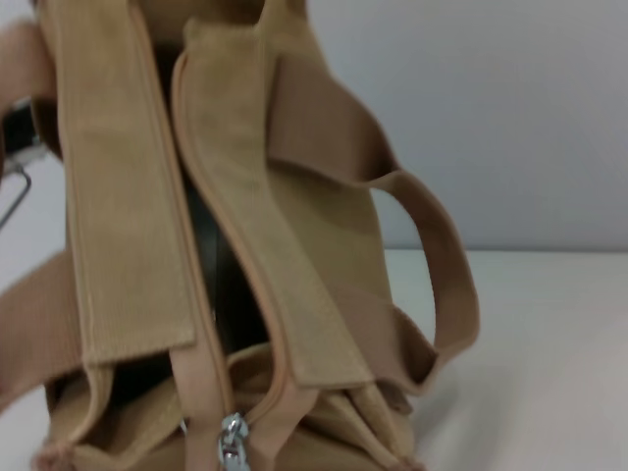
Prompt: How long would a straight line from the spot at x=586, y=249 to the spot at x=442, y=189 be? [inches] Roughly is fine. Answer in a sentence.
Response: Going straight from the spot at x=586, y=249 to the spot at x=442, y=189 covers 6 inches.

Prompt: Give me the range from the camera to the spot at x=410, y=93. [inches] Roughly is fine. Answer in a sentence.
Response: In camera coordinates, the spot at x=410, y=93 has a depth of 24 inches.

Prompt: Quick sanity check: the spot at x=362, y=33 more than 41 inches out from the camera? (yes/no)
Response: no

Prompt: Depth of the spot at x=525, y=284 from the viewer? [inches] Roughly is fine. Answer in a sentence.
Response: The picture puts the spot at x=525, y=284 at a depth of 23 inches.

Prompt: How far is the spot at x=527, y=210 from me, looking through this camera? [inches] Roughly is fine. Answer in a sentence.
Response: As far as I can tell, the spot at x=527, y=210 is 24 inches from the camera.

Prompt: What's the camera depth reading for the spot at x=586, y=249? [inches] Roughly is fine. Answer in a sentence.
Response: The z-distance from the camera to the spot at x=586, y=249 is 24 inches.

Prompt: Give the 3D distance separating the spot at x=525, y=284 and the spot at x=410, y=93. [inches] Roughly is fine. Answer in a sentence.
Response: In the real scene, the spot at x=525, y=284 and the spot at x=410, y=93 are separated by 9 inches, point to point.

